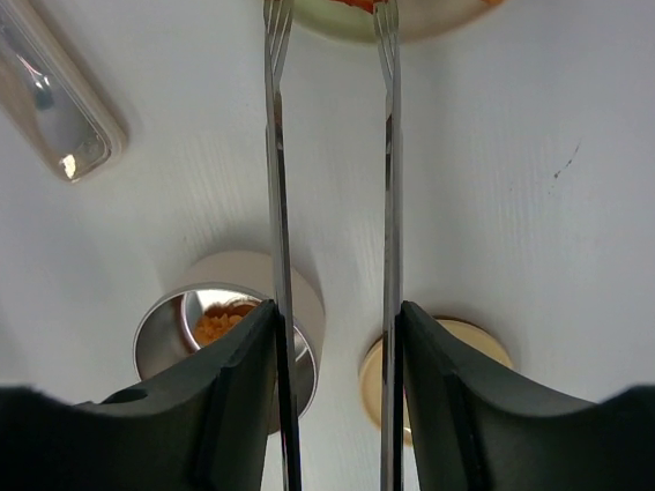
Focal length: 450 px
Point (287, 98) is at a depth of 27.5 centimeters.
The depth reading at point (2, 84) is 27.0 centimeters.
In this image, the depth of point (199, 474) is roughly 6.7 centimeters.
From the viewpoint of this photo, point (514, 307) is 31.2 centimeters away.
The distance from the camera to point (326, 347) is 34.0 centimeters.
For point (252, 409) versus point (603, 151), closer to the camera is point (252, 409).
